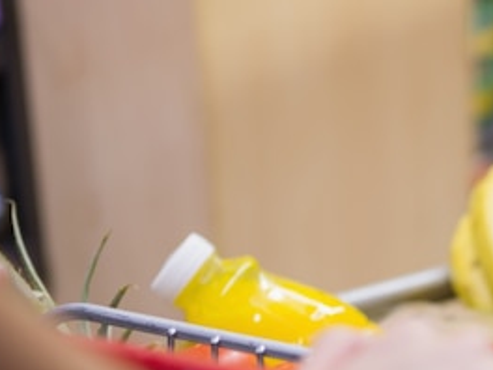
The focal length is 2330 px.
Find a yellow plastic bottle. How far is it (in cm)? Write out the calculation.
Position in the image: (247, 296)
Edges: (159, 270), (374, 327)
Size in the image = sqrt((374 - 159)^2 + (327 - 270)^2) = 222 px
Physical size ≈ 15.4 cm
Distance = focal length * physical size / size in the image = 2330 * 15.4 / 222 = 161.6 cm
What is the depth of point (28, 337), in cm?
93.9
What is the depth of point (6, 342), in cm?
93.4
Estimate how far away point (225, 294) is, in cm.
160.8
